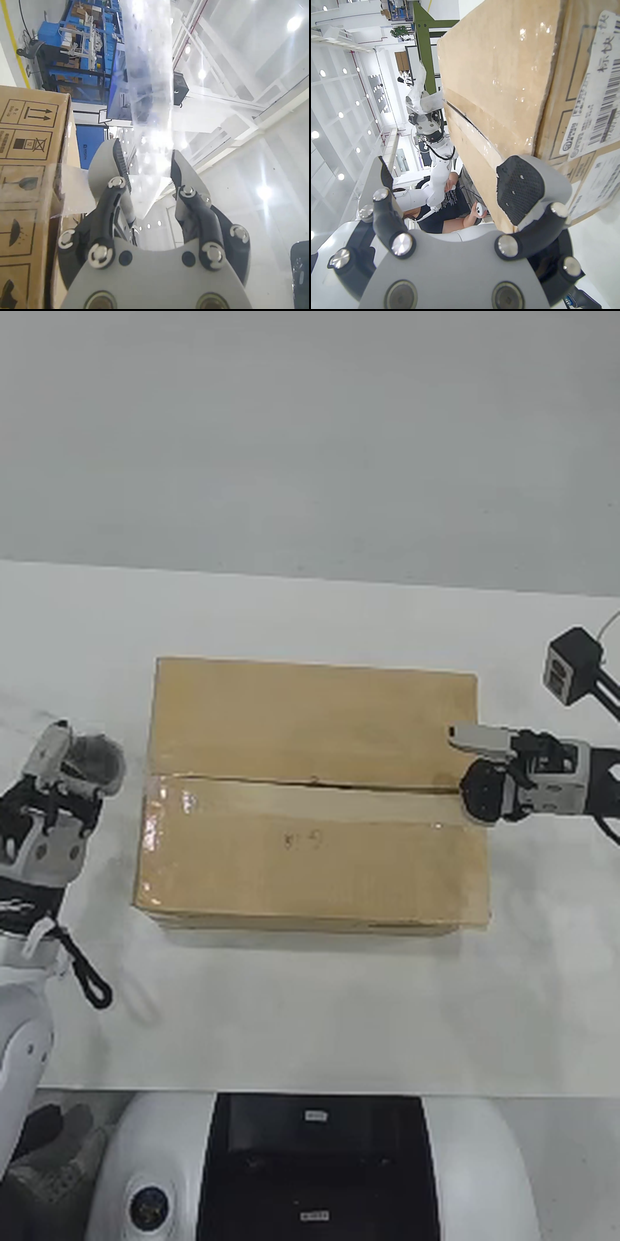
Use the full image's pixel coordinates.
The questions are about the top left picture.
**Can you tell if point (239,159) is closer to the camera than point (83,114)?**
nope

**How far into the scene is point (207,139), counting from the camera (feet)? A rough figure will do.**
18

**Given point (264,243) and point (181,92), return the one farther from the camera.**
point (264,243)

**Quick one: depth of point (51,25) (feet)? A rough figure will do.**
7

